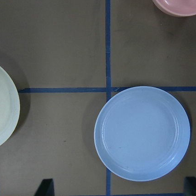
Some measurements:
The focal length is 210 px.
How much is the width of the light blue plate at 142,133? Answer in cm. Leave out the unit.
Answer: 20.2
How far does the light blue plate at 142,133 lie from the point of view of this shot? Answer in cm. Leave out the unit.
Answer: 46.1
